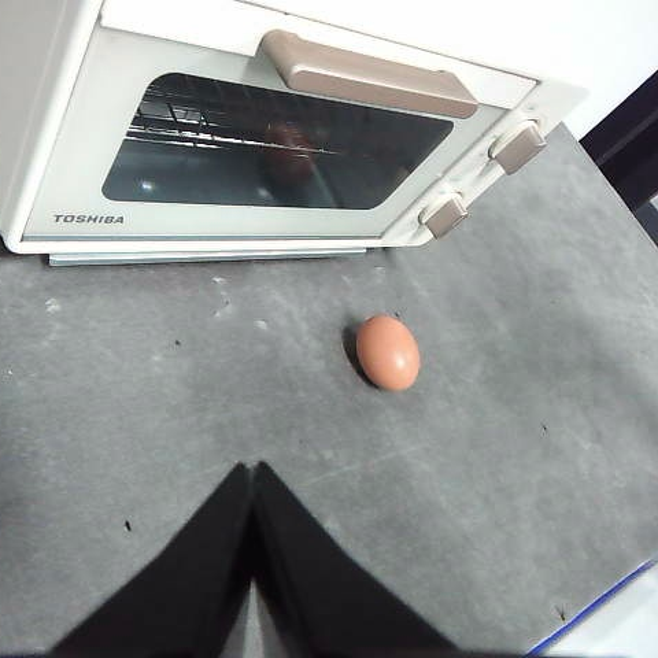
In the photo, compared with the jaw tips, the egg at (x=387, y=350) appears higher.
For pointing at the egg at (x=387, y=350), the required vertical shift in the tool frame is down.
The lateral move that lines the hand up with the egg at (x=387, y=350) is 9.8 centimetres to the right.
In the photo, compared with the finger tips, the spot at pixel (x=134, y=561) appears lower.
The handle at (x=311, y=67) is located 20.6 centimetres from the end effector's fingertips.
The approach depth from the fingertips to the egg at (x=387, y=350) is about 32.2 centimetres.
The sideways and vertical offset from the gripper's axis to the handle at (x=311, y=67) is 2.4 centimetres to the right and 8.3 centimetres up.
